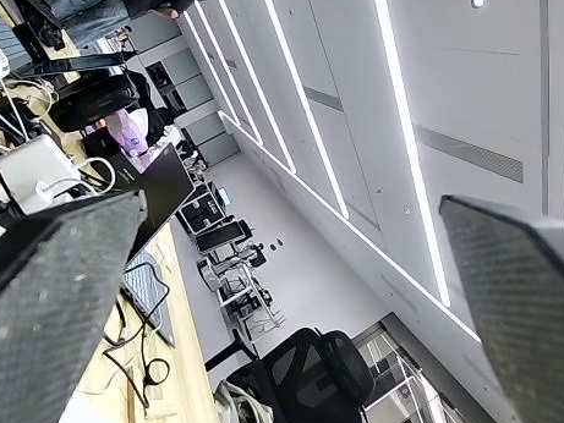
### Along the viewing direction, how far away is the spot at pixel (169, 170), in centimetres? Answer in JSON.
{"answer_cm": 88}

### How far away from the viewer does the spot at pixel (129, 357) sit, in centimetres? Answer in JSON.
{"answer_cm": 64}

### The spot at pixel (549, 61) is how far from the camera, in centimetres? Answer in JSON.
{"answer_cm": 178}

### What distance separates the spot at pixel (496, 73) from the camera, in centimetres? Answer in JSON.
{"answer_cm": 210}

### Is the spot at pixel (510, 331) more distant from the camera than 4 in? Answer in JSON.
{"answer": false}

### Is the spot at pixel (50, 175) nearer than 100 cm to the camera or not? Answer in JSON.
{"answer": true}

